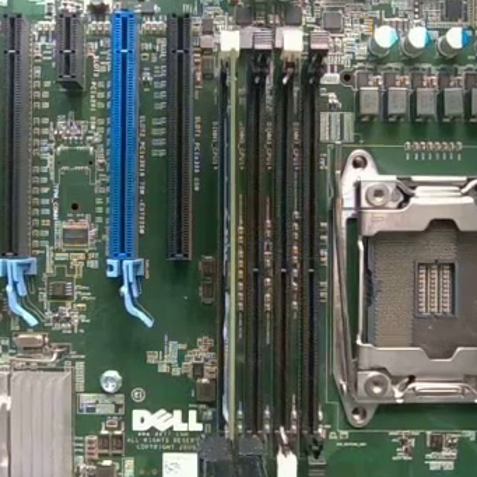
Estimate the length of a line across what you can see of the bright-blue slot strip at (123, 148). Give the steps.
True size ≈ 9.2 cm
Opposite edges: (122, 259), (125, 12)
Size in the image = √((125 - 122)² + (259 - 12)²) = 247 px
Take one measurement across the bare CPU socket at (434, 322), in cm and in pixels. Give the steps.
True size ≈ 8.4 cm
Opposite edges: (432, 178), (436, 403)
Size in the image = √((436 - 432)² + (403 - 178)²) = 225 px
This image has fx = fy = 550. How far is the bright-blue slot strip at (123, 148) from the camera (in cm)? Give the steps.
Distance from the camera = focal length · true size / size in the image = 550 · 9.2 / 247 = 20.5 cm
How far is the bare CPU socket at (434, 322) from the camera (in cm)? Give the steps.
Distance from the camera = focal length · true size / size in the image = 550 · 8.4 / 225 = 20.5 cm
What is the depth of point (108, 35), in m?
0.212
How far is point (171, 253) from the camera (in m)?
0.204
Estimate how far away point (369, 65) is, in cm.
21.1
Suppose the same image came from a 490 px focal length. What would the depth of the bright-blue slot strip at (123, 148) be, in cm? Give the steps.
Distance from the camera = focal length · true size / size in the image = 490 · 9.2 / 247 = 18.3 cm
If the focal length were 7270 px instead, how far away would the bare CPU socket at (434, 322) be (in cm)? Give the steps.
Distance from the camera = focal length · true size / size in the image = 7270 · 8.4 / 225 = 271.4 cm
